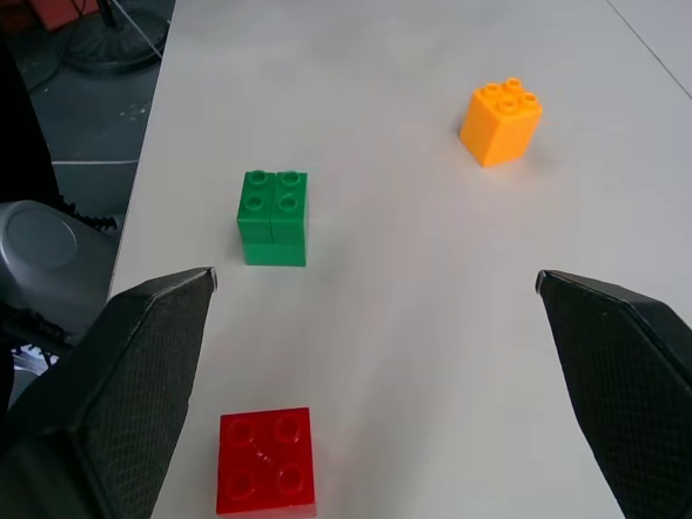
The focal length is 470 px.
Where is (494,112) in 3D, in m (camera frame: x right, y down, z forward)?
(0.082, -0.082, 0.256)

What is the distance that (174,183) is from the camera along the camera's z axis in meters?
0.266

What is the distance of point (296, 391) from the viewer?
0.197 m

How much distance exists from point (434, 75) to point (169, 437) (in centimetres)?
32.1

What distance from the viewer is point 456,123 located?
0.305 m

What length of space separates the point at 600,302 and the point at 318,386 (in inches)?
5.58

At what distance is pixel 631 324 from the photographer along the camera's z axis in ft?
0.228

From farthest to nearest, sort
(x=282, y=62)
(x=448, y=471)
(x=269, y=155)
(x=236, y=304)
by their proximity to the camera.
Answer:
(x=282, y=62) > (x=269, y=155) > (x=236, y=304) > (x=448, y=471)

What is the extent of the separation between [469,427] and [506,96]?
0.179 metres

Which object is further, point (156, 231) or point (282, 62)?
point (282, 62)

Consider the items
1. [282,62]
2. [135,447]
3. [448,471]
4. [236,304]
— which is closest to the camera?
[135,447]

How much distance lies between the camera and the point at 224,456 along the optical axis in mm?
151

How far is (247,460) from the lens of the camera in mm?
150

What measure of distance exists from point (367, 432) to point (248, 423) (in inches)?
2.18

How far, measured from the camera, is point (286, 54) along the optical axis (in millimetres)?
347

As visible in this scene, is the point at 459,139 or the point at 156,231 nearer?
the point at 156,231

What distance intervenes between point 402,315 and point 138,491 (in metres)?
0.166

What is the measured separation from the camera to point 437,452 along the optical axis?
186 mm

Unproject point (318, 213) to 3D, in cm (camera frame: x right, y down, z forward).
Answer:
(-1.5, -2.6, 25.7)

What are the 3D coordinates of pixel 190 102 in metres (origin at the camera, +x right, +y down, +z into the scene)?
(-0.104, -0.105, 0.310)

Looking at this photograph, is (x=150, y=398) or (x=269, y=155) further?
(x=269, y=155)

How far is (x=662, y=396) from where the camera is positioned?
0.063m

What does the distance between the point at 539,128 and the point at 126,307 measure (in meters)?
0.305
